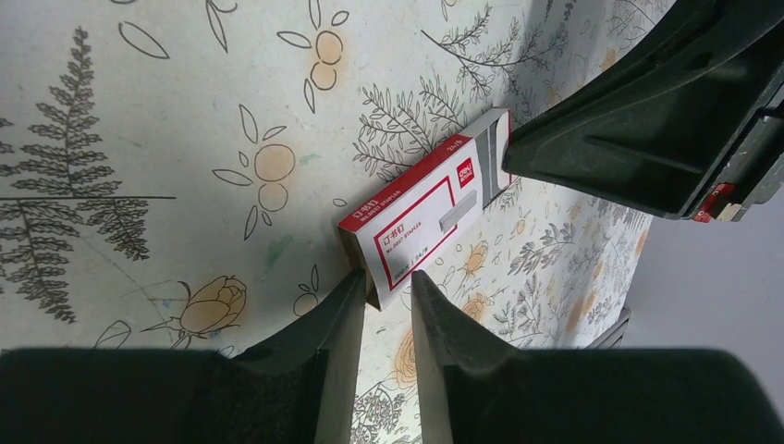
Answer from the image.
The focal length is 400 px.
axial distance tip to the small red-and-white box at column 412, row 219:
0.7 inches
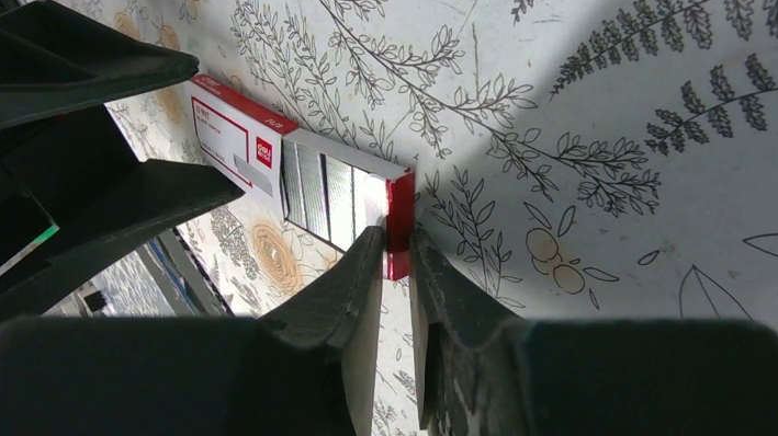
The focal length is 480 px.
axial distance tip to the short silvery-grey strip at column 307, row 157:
1.1 inches
